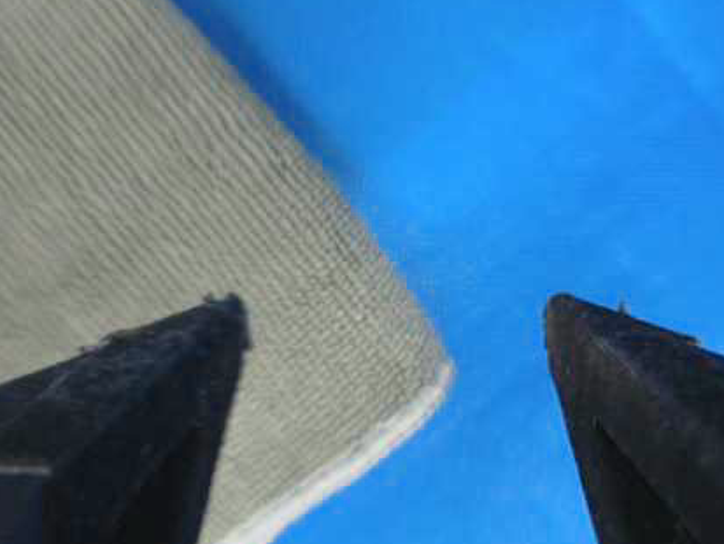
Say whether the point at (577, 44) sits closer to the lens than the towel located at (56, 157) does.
no

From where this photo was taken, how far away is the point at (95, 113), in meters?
~0.231 m

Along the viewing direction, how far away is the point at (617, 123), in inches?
~10.8 in

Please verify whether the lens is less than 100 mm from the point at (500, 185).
no

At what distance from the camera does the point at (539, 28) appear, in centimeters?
~26.7 cm

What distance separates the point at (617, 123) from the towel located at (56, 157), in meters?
~0.131 m

